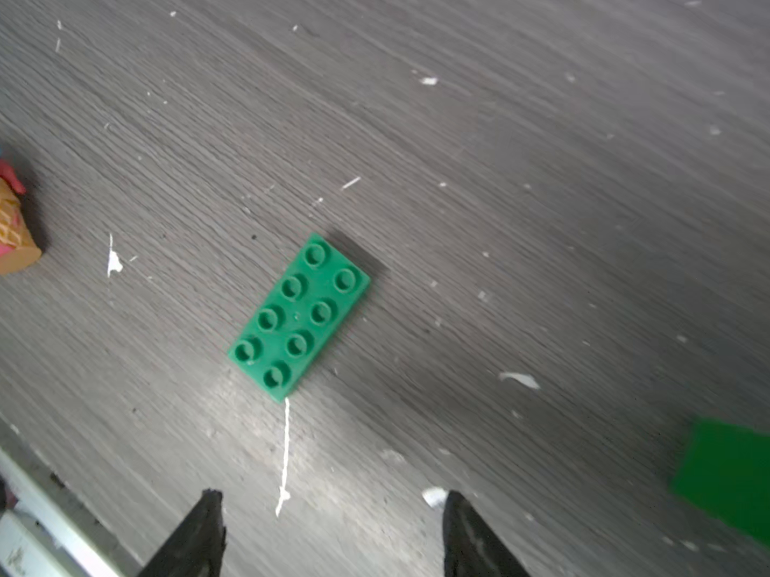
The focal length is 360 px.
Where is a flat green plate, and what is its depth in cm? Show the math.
Position in the image: (299, 314)
Opposite edges: (252, 378), (344, 256)
Apparent span = √((344 − 252)² + (378 − 256)²) = 153 px
Real span ≈ 6.1 cm
Depth = focal length × real span / apparent span = 360 × 6.1 / 153 = 14.4 cm
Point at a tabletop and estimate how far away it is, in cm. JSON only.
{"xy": [567, 144], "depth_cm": 15.6}
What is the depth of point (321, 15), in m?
0.176
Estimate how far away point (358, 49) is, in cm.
17.3
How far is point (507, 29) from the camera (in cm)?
16.3
